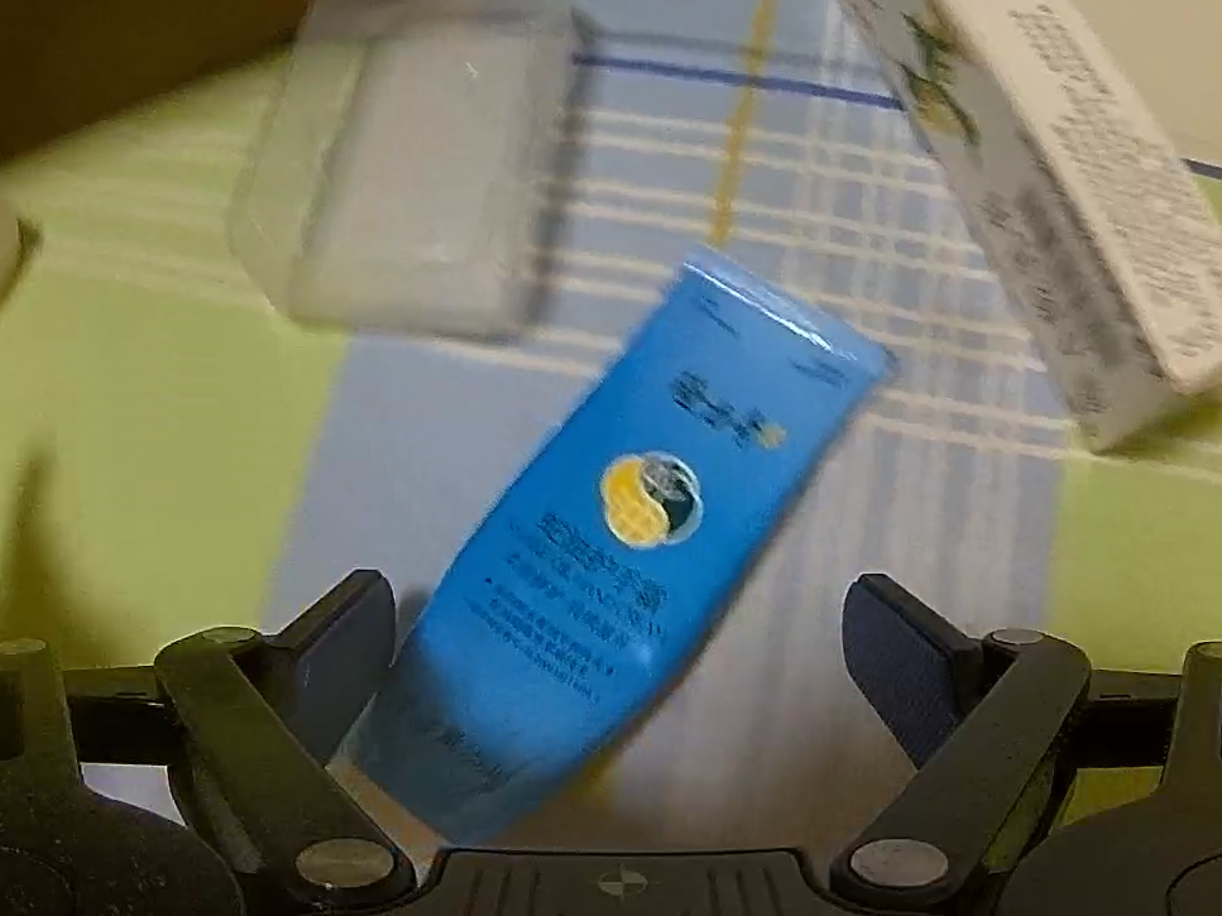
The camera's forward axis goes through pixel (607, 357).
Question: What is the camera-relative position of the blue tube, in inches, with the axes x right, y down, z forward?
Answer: (-0.3, 1.6, 6.5)

